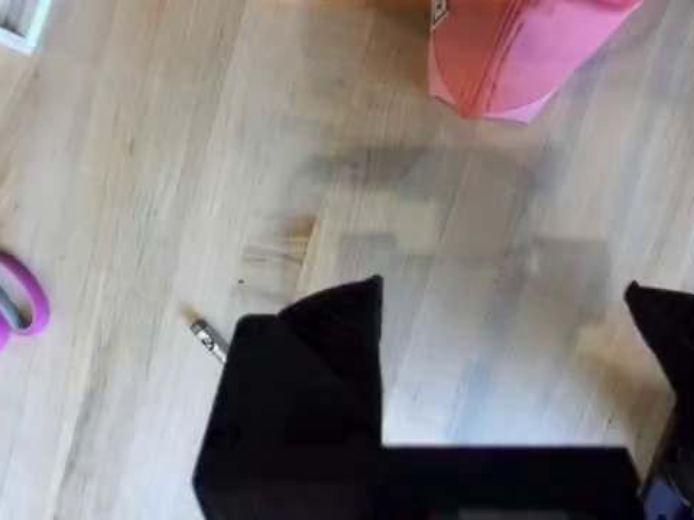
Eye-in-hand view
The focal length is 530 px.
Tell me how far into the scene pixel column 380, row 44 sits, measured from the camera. approximately 37.3 centimeters
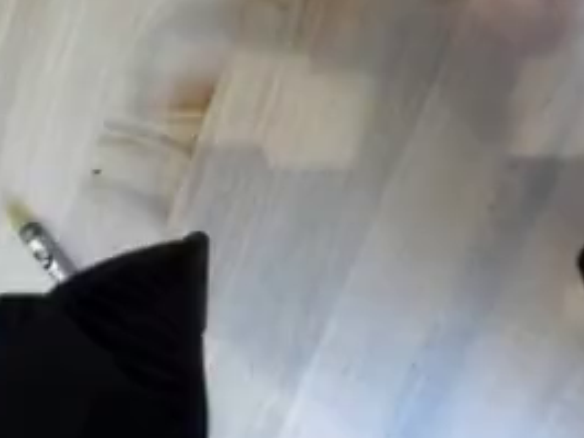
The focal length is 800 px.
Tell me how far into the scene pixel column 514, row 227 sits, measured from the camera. approximately 38.2 centimeters
